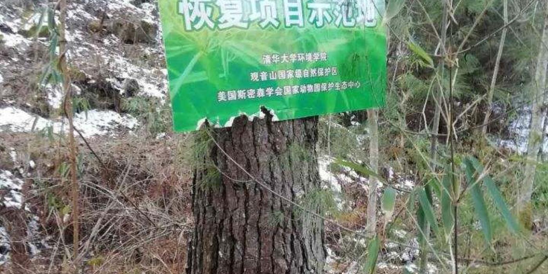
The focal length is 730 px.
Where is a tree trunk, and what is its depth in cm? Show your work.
Position in the image: (374, 168)
Endpoints: (372, 233), (374, 109)
Apparent size = √((374 − 372)² + (233 − 109)²) = 124 px
Real size ≈ 59.8 cm
Depth = focal length × real size / apparent size = 730 × 59.8 / 124 = 352.0 cm
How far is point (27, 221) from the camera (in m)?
4.851
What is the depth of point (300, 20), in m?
3.136
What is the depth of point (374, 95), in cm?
338.7
